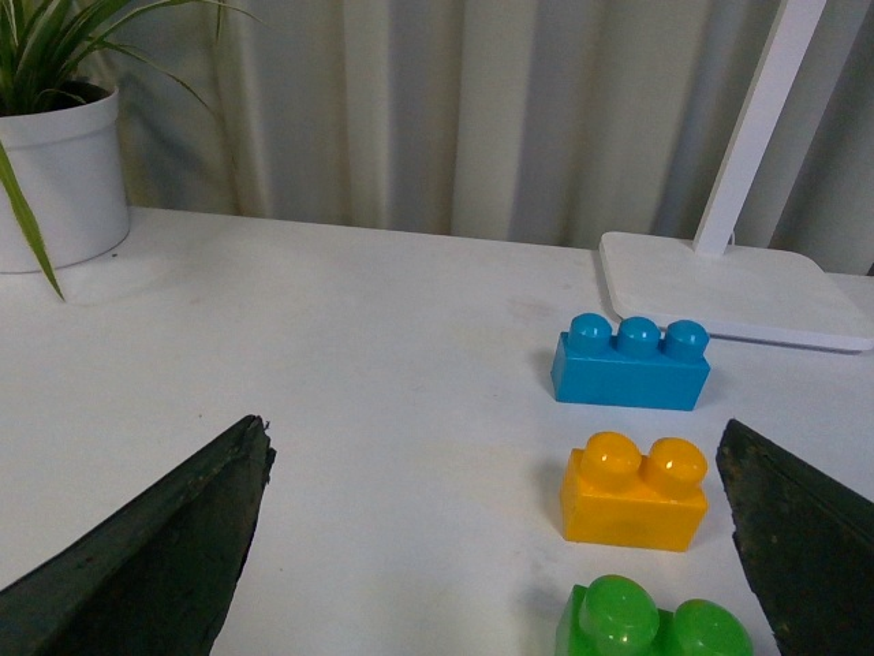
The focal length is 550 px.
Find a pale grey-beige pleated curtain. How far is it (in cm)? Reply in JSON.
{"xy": [452, 110], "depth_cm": 61.1}
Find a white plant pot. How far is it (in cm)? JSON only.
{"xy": [60, 176], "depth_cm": 45.1}
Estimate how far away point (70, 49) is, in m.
0.48
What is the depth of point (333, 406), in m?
0.37
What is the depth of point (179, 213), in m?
0.61
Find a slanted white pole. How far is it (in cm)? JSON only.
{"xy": [758, 123], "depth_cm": 47.9}
